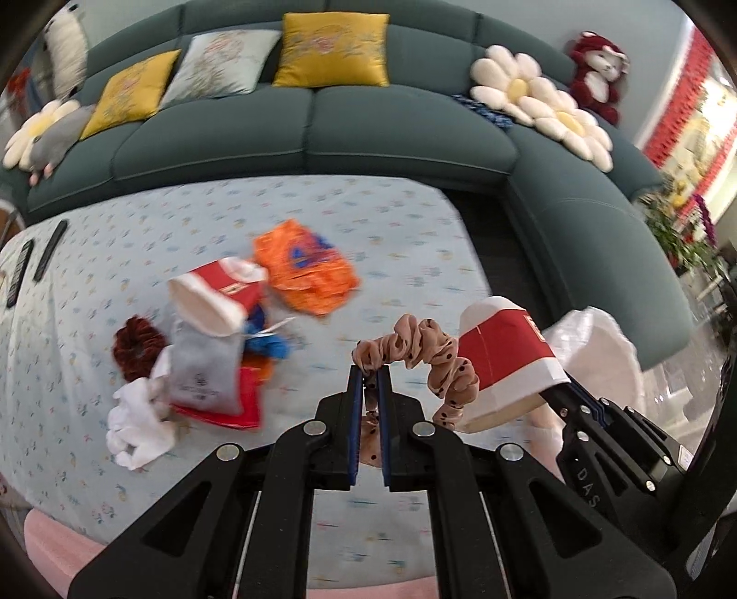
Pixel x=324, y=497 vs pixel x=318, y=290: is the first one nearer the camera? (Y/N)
Y.

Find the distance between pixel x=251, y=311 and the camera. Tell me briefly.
It's about 25.0 cm away.

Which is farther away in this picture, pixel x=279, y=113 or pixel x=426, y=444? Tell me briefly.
Pixel x=279, y=113, it's more distant.

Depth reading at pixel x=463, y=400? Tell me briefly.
Estimated at 12.7 cm.

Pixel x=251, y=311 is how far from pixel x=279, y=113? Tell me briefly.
Approximately 74.2 cm.

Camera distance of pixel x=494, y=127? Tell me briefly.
Its depth is about 82.3 cm.

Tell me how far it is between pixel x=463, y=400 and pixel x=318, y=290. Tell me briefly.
21.4 cm or so.

